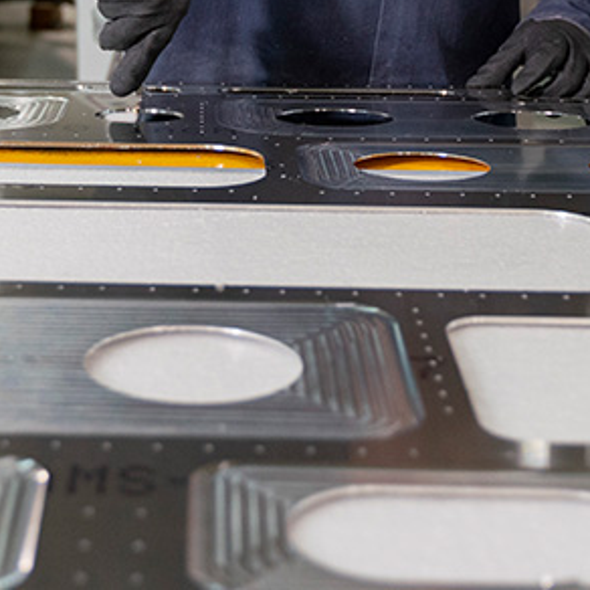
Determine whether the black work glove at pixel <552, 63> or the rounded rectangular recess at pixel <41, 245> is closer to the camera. the rounded rectangular recess
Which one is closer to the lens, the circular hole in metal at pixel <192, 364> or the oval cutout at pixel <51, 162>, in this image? the circular hole in metal
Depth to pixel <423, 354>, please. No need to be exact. 4ft
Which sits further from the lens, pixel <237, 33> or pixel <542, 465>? pixel <237, 33>
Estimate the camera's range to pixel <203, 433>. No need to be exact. 4ft
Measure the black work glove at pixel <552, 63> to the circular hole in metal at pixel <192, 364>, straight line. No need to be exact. 2ft
